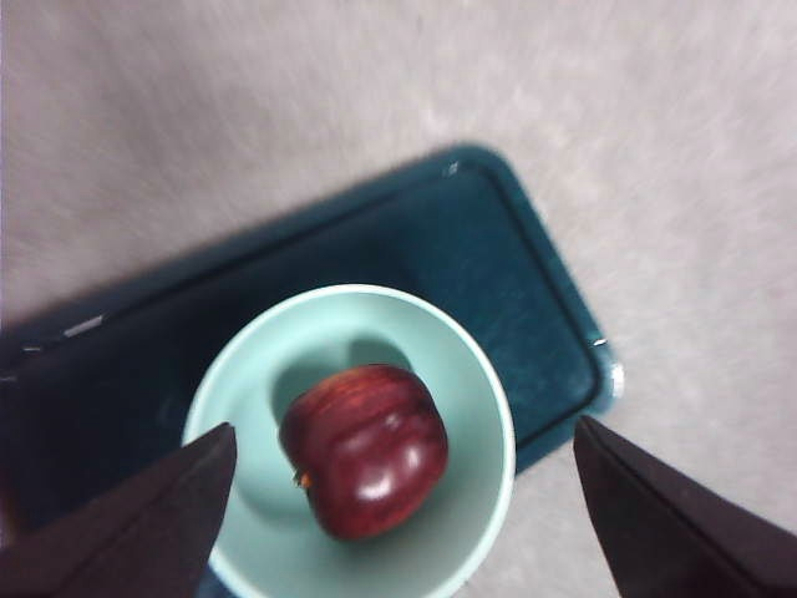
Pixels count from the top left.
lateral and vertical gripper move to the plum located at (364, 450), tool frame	0.017 meters left, 0.055 meters down
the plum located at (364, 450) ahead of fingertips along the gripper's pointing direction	0.072 meters
